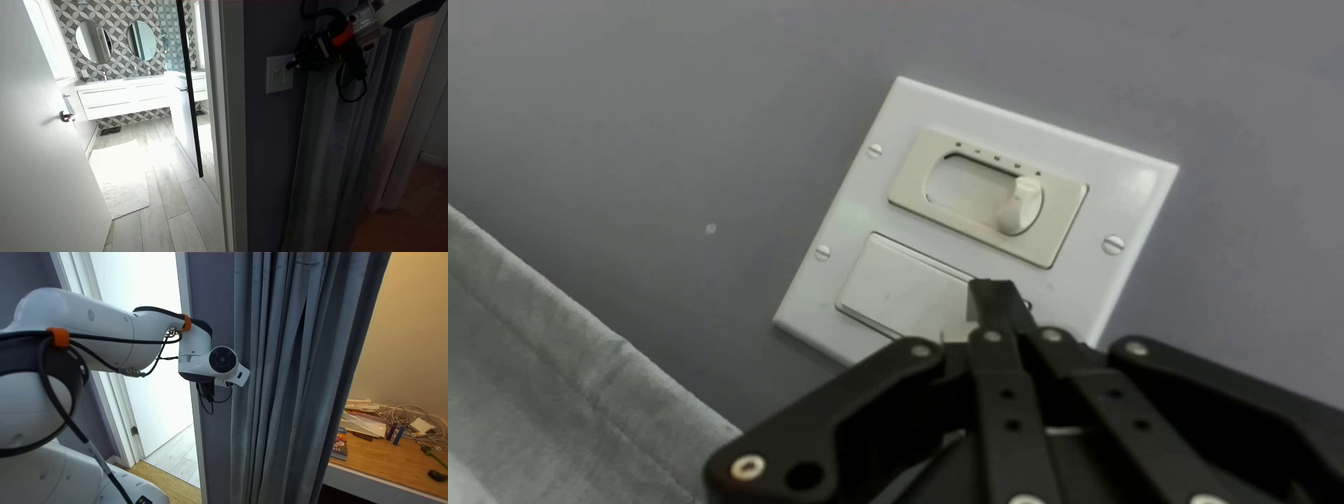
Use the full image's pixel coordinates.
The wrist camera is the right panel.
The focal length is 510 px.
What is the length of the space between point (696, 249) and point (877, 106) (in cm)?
10.1

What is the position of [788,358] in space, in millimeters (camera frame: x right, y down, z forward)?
(-44, 42, 204)

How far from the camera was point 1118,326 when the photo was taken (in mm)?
169

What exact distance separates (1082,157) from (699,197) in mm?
163

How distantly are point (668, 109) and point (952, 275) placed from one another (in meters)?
0.17

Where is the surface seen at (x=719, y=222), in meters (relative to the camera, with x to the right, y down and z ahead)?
(-0.079, -0.014, 0.226)

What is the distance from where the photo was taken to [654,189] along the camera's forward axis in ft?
0.79

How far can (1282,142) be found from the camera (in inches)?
6.57

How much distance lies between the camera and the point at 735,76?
0.24 m

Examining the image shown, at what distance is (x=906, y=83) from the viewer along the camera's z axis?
0.686 feet

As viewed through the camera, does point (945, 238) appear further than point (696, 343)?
No

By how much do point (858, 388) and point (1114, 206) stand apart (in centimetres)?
11.4

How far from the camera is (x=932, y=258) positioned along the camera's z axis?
187mm

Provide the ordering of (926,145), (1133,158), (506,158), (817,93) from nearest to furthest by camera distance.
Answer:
1. (1133,158)
2. (926,145)
3. (817,93)
4. (506,158)

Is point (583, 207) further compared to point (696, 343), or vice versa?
point (583, 207)

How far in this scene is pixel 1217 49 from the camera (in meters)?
0.18

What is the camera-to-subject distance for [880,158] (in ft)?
0.67
